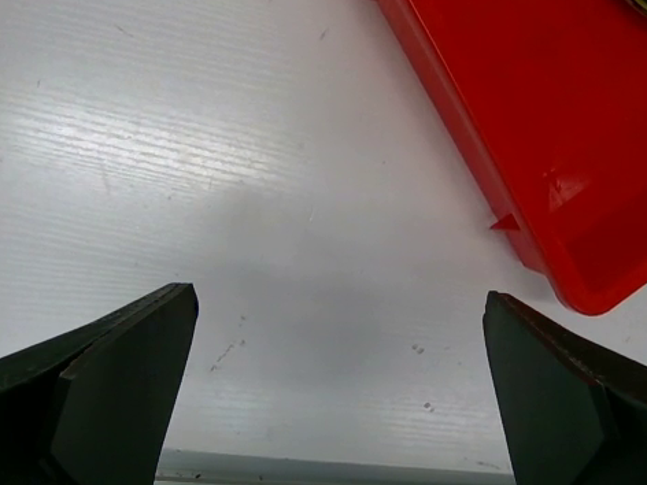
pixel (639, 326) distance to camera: 15 in.
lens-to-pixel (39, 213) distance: 12 in.
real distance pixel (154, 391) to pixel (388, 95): 10 in.
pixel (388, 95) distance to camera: 13 in.
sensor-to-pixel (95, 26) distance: 12 in.
